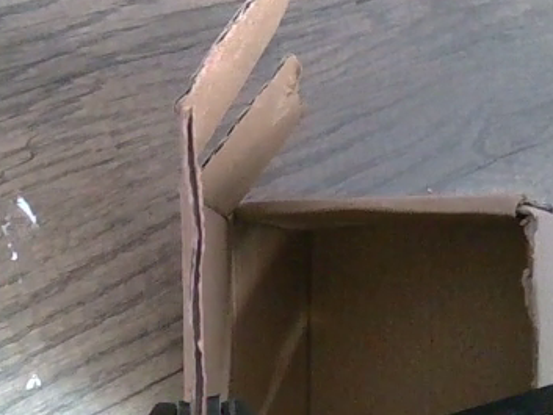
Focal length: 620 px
Report the depth value at point (544, 168).
~38.0 centimetres
how far is it point (544, 168) to point (334, 353)
~19.7 centimetres
Figure out whether point (119, 382) or point (306, 364) is nearer the camera.
Point (119, 382)
What's the camera's distance to point (534, 234)?
~17.4 centimetres
Point (334, 353) is it farther from camera than point (27, 166)? (yes/no)
Yes
distance camera point (229, 404)
~8.9 centimetres
